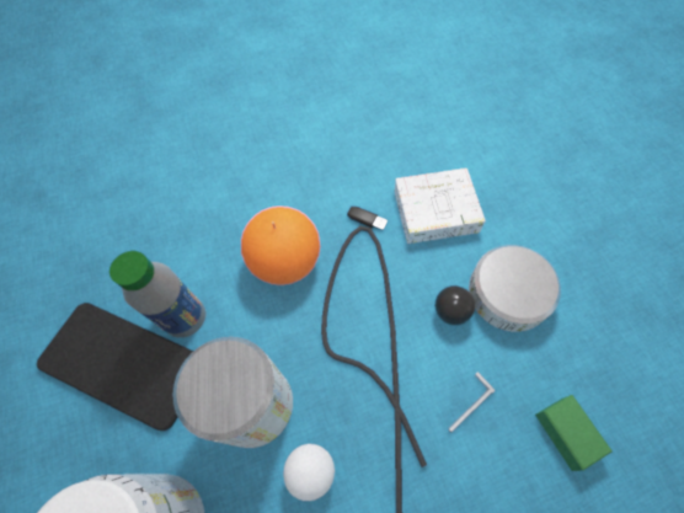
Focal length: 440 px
Input: I want the one farther from the camera, the point at (640, 153) or the bottle seen at (158, 294). Reply in plain English.
Output: the point at (640, 153)
Input: Is the box seen at (438, 206) farther from the camera than the ball seen at (309, 473), or is it the other way around? Reply in plain English.
Output: Probably the box.
Input: depth check: the point at (201, 25) beyond the USB stick seen at (365, 218)?
Output: Yes.
Input: Depth to the point at (476, 145), please. Reply in plain English.
Output: The camera is 552 mm from the point at (476, 145).
Input: Has the point at (265, 213) got more than 230 mm of space between it and the camera?
Output: Yes.
Input: If I drew a straight line from the USB stick seen at (365, 218) to the box seen at (438, 206), how long would it be? Reply in plain English.
Output: My estimate is 82 mm.
Input: Quick one: depth of the point at (390, 390)? Reply in plain English.
Output: 423 mm.
